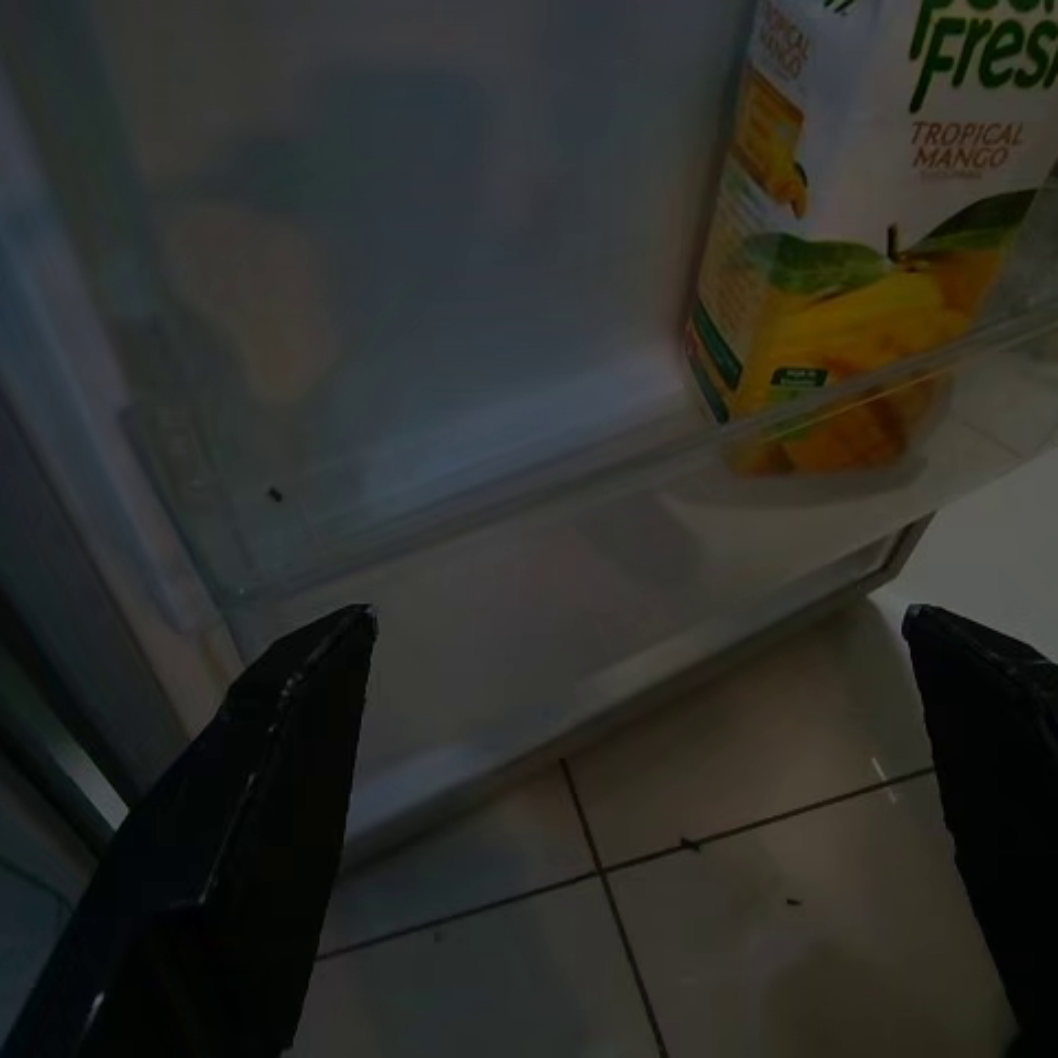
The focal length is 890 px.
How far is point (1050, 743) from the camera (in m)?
0.076
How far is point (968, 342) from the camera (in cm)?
26.7
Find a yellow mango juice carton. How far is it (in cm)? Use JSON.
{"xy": [900, 131], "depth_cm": 21.2}
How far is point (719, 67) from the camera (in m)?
0.250
